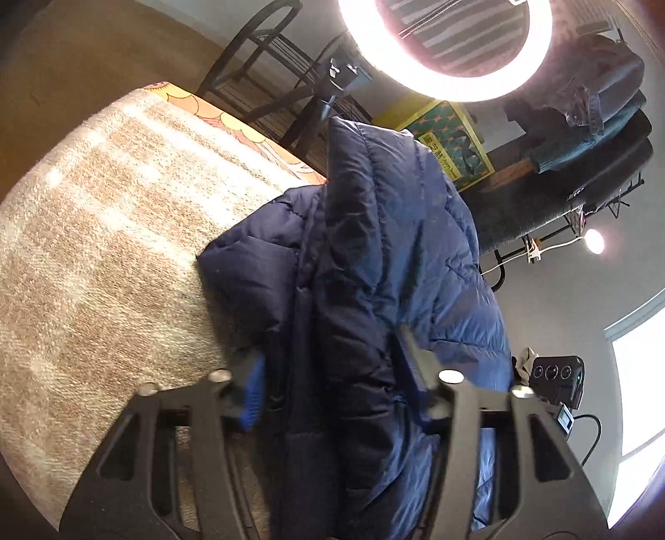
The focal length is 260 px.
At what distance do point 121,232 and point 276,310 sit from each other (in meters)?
0.079

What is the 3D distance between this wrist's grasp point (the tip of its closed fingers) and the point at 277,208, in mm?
72

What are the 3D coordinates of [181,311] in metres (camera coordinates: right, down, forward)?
(-0.065, 0.020, 0.093)

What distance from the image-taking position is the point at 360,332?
0.092 meters

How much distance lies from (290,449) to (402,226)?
106 millimetres

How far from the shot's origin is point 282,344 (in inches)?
3.71

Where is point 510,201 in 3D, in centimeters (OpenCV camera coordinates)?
(60.9, -21.6, 71.0)

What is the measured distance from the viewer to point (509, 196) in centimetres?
71.5

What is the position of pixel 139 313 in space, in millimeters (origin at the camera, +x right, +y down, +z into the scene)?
(-78, 20, 79)

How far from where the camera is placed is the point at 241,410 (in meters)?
0.063

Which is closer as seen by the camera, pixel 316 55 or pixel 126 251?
pixel 126 251

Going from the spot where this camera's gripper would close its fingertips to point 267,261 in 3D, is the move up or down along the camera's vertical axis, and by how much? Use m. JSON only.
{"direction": "up", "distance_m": 0.036}

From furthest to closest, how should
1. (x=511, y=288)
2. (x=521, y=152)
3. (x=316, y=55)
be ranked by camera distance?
1. (x=511, y=288)
2. (x=521, y=152)
3. (x=316, y=55)

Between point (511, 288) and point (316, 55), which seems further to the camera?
point (511, 288)

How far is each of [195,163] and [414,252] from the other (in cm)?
13.3

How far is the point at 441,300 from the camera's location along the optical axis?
0.118 meters

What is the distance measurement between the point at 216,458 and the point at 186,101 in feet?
0.697

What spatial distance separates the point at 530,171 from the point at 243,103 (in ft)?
3.297

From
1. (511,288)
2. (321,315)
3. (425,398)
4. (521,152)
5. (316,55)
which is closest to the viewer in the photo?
(425,398)

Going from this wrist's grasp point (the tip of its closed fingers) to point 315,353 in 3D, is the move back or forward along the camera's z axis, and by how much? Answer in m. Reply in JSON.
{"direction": "back", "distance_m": 0.036}

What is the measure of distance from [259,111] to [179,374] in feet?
0.945

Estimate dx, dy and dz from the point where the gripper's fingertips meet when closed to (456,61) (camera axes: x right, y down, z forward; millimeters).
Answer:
(134, -254, 57)

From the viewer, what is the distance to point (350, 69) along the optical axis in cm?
21.3

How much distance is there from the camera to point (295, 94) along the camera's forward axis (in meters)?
0.242

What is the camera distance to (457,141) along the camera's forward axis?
0.631 meters

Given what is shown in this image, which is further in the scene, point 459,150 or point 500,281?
point 500,281

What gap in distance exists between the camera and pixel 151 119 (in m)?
0.112
